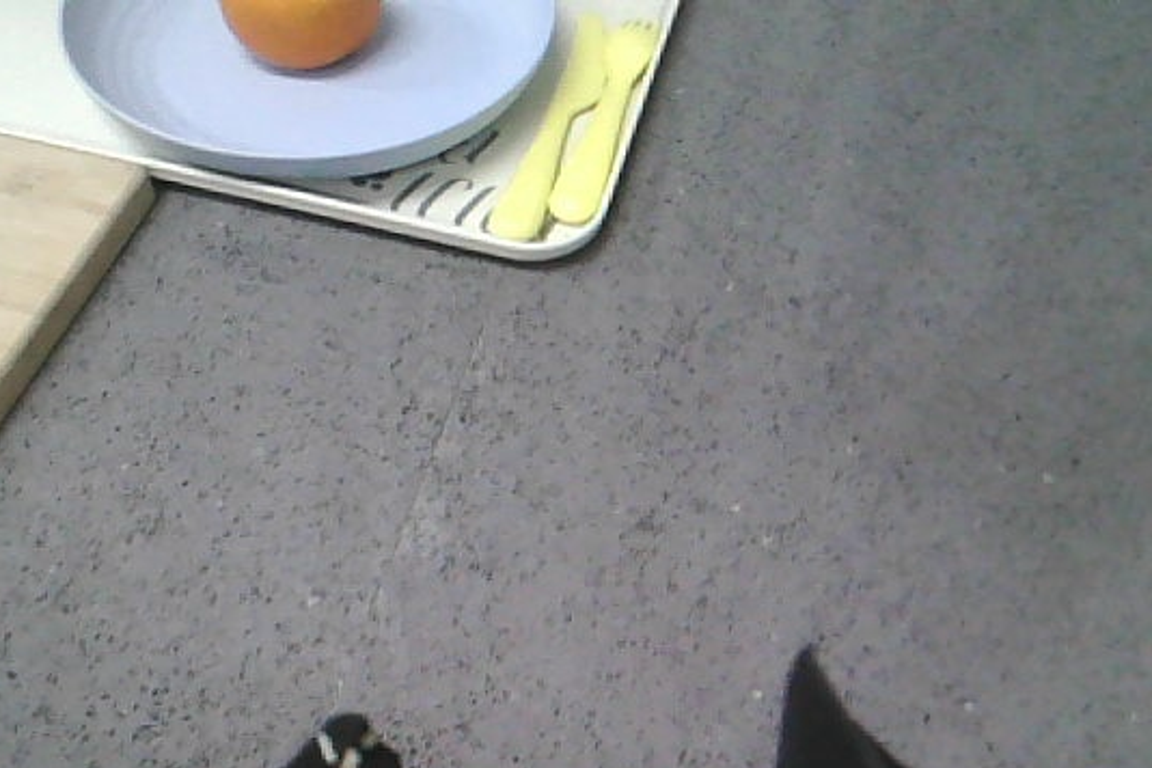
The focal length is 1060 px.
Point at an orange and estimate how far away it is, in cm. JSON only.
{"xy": [292, 33], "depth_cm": 47.5}
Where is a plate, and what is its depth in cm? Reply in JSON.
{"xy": [445, 65], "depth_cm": 52.1}
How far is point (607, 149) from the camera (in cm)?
48.1
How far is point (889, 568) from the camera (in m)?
0.373
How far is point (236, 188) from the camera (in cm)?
45.4
